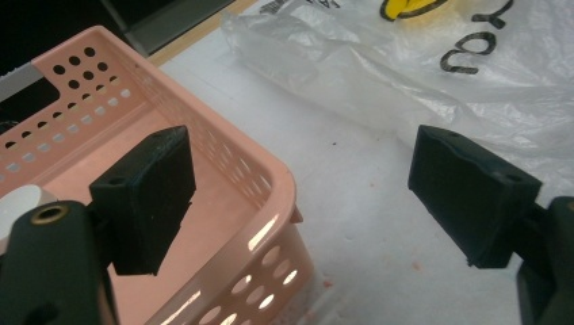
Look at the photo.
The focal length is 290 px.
The depth of the point at (251,102) is 27 centimetres.
The depth of the point at (520,27) is 23 centimetres.
Relative to the camera, the point at (493,171) sits at a depth of 7 centimetres.
The point at (474,175) has a depth from the camera of 7 centimetres.
Between the point at (123,19) and the point at (251,102), the distance is 147 centimetres.
Of the point at (542,81) and the point at (123,19), the camera is farther from the point at (123,19).
Relative to the camera, the point at (287,156) sits at a depth of 22 centimetres.
